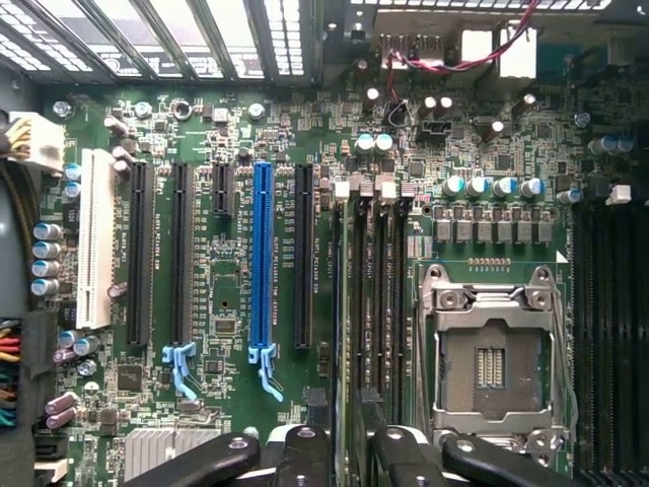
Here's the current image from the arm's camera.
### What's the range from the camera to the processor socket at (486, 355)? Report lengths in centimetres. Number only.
20.5

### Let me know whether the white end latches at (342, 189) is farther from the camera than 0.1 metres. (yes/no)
Yes.

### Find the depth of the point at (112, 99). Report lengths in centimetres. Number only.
20.8

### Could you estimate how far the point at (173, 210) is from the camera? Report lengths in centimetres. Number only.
20.0

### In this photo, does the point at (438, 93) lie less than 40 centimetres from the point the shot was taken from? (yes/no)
Yes.

